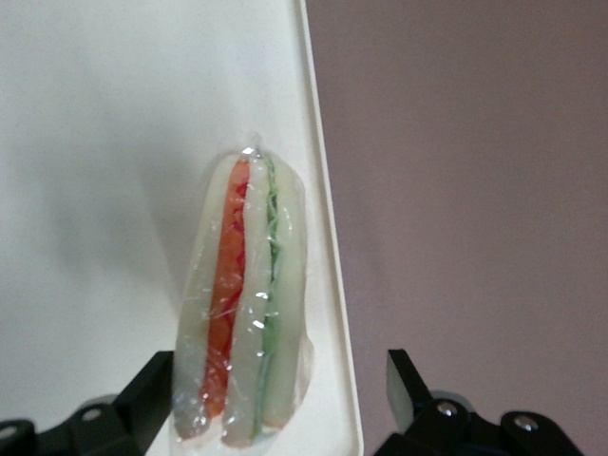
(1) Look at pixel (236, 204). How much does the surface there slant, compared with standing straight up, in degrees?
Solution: About 45°
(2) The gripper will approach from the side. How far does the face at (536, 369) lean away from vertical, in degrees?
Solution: About 90°
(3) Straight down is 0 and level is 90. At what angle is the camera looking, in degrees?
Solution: About 10°
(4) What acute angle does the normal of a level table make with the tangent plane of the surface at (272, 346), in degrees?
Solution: About 59°
